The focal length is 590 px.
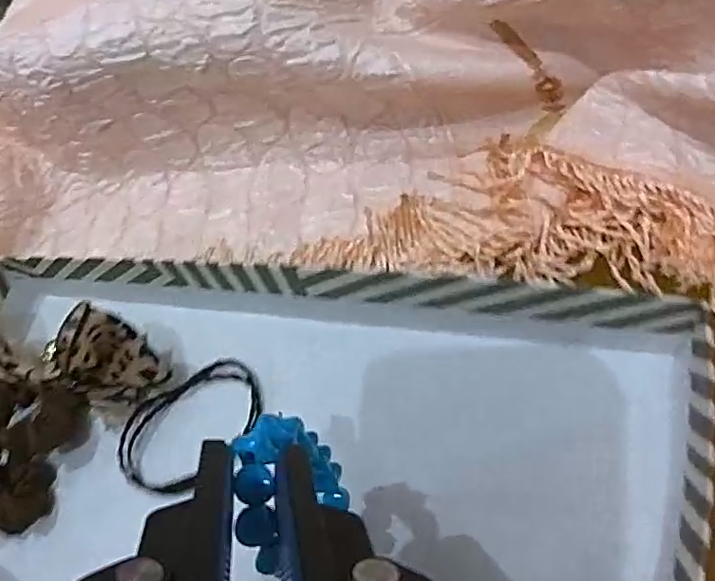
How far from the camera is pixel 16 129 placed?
306mm

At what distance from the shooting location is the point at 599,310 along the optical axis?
18.2cm

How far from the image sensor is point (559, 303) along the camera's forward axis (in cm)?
18.5

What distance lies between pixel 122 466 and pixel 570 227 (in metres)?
0.209

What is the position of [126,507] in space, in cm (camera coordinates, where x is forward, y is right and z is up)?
(21.4, -9.2, -9.0)

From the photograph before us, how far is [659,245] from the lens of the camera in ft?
0.705

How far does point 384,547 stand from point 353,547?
11.1cm

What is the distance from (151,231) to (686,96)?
0.889ft

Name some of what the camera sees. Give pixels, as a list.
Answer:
- blue bead bracelet [255,484]

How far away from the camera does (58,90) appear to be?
0.260m

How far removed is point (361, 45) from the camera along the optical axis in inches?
9.28

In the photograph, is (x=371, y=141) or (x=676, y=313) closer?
(x=676, y=313)

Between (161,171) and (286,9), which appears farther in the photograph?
(161,171)

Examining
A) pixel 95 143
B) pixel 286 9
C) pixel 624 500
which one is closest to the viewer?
pixel 624 500

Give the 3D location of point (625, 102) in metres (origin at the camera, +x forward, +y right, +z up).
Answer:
(0.227, 0.120, 0.081)

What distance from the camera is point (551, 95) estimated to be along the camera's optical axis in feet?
0.802

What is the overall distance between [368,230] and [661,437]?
151 mm

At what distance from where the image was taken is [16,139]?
317 mm
